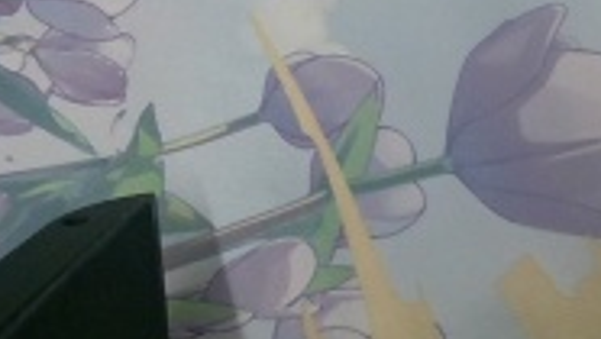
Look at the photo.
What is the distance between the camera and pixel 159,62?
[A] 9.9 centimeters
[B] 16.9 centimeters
A
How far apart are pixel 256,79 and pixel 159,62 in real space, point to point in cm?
1.3 centimeters
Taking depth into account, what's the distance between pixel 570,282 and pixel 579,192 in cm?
1.2 centimeters
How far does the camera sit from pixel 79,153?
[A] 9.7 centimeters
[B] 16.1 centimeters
A
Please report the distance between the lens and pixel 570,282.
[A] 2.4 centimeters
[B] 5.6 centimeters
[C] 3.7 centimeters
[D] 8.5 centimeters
D
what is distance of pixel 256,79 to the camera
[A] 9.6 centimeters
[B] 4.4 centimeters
A
